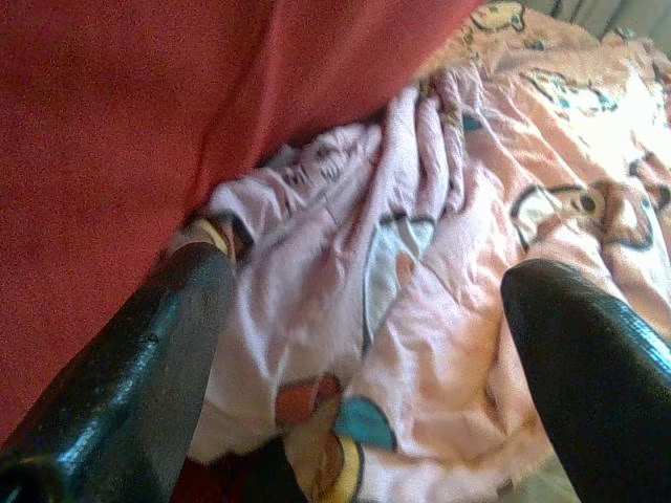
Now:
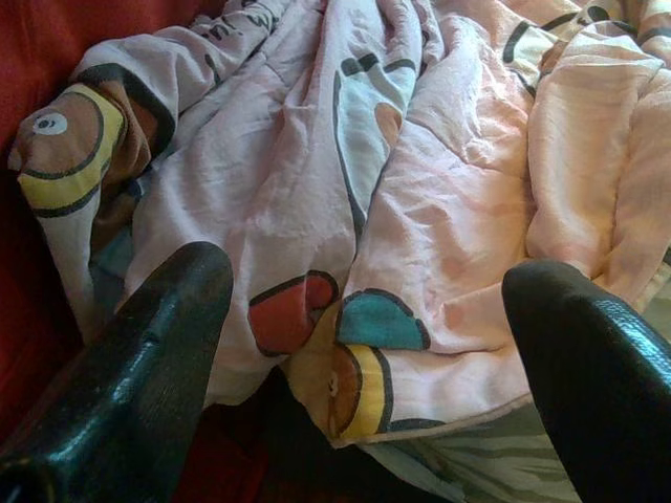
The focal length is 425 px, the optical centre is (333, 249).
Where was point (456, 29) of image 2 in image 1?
[476, 185]
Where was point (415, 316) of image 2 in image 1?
[390, 425]
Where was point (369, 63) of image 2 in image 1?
[400, 215]
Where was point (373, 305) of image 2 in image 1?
[363, 410]
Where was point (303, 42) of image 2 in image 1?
[355, 190]
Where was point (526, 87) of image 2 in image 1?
[523, 243]
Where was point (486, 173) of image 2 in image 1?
[472, 316]
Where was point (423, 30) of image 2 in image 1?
[450, 181]
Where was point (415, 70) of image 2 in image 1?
[434, 224]
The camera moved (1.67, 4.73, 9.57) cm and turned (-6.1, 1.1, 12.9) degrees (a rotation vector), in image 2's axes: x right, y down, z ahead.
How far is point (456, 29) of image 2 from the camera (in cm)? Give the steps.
In image 1: (476, 185)
Lens distortion: small
Without the rotation = (476, 185) rotated by (6.1, -1.1, -12.9) degrees = (447, 108)
Disparity in y = 108 − 29 = 79 px
Pixels from centre = 108 − 249 = -141 px
Depth = (focal length × move down − pixels from centre × move ahead) / disparity = (425 × 4.73 − (-141) × 9.57) / 79 = (2010.25 − (-1349.37)) / 79 = 3359.62 / 79 = 42.5 cm
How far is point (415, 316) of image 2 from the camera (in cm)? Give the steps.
In image 1: (390, 425)
Lens distortion: small
Without the rotation = (390, 425) rotated by (6.1, -1.1, -12.9) degrees = (411, 359)
Disparity in y = 359 − 316 = 43 px
Pixels from centre = 359 − 249 = 110 px
Depth = (focal length × move down − pixels from centre × move ahead) / disparity = (425 × 4.73 − 110 × 9.57) / 43 = (2010.25 − 1052.7) / 43 = 957.55 / 43 = 22.3 cm
